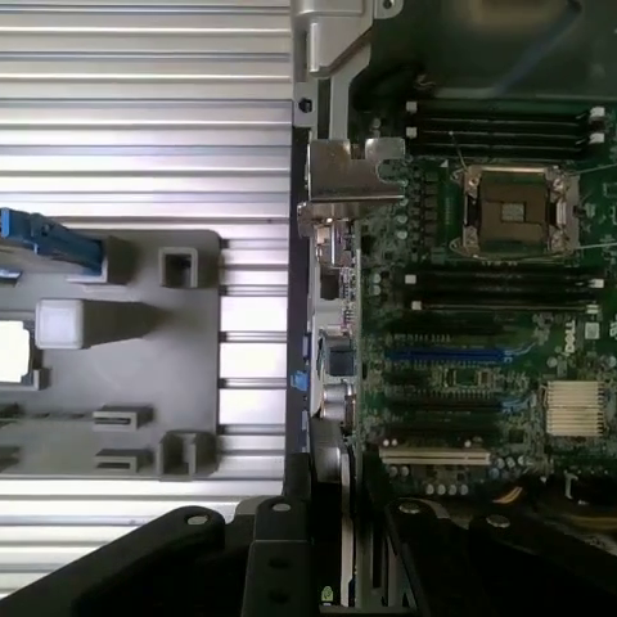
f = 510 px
What would you say the width of the CPU socket is?
A. 0.169 meters B. 0.085 meters
B
Need depth of the CPU socket from the camera.
A. 1.275 meters B. 0.718 meters C. 0.405 meters
C
